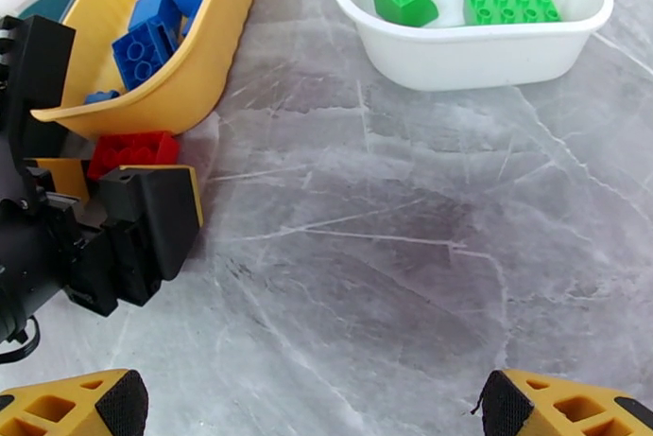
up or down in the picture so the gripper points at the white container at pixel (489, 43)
Up.

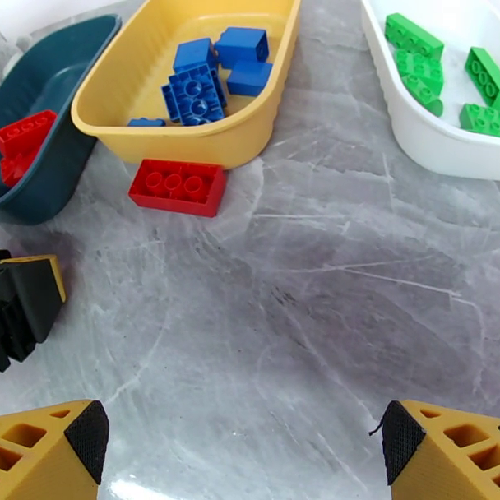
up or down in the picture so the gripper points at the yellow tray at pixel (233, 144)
Up.

